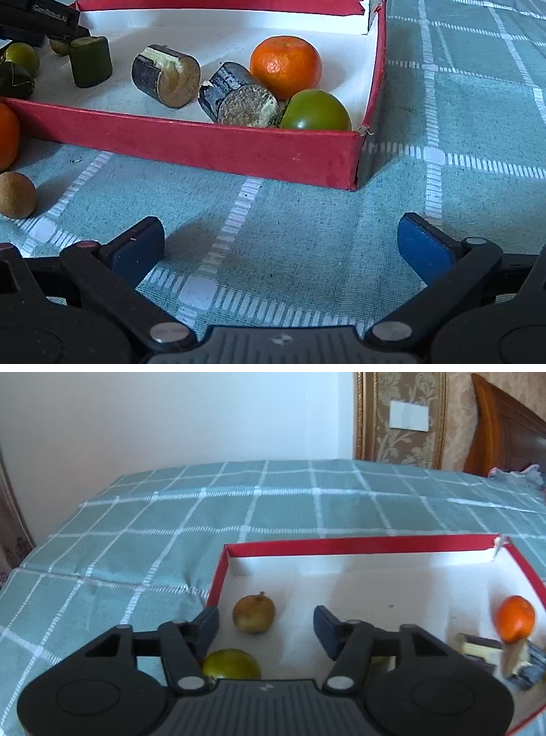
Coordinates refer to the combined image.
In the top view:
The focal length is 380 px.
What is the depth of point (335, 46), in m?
0.295
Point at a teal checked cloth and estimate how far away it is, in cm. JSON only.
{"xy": [513, 107], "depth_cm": 23.1}
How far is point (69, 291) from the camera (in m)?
0.078
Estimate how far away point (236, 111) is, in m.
0.192
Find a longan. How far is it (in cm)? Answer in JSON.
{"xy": [13, 194], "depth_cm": 15.2}
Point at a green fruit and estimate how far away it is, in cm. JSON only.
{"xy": [317, 111], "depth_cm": 17.8}
